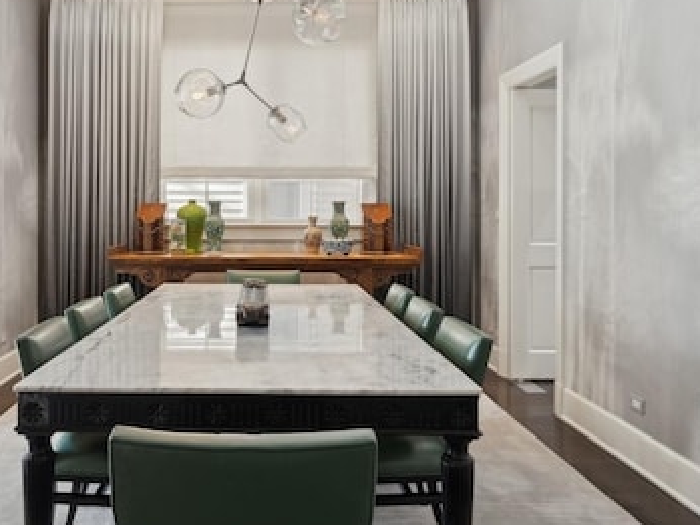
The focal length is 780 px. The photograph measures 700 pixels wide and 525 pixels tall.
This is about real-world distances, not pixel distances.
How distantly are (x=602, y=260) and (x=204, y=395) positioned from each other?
268 cm

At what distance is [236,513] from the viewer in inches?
52.4

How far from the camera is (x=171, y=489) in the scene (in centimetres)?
131

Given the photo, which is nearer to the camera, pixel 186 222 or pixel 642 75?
pixel 642 75

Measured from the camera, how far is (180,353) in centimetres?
212

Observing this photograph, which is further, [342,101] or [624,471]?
[342,101]

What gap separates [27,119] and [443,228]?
3137mm

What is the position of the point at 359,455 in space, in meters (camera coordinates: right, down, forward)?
(0.01, 0.32, 1.34)

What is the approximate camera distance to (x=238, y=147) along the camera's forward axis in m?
5.92

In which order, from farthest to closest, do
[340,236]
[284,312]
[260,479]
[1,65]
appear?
[340,236], [1,65], [284,312], [260,479]

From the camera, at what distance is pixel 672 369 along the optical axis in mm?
3313

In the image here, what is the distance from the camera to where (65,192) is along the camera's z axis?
18.4ft

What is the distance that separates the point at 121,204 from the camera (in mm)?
5659

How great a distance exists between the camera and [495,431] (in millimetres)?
4111

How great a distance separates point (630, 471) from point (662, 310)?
0.73 m

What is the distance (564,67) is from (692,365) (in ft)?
6.00

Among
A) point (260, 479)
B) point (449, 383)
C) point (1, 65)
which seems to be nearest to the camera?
point (260, 479)

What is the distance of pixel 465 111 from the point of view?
585 centimetres

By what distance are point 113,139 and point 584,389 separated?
11.8 feet

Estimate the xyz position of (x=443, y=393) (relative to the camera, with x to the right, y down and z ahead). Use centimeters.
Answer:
(20, 29, 181)

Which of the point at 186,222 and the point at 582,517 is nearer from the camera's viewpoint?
the point at 582,517

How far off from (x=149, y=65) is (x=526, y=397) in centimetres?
346

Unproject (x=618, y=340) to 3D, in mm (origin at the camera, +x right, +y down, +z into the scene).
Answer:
(1206, 348, 3808)
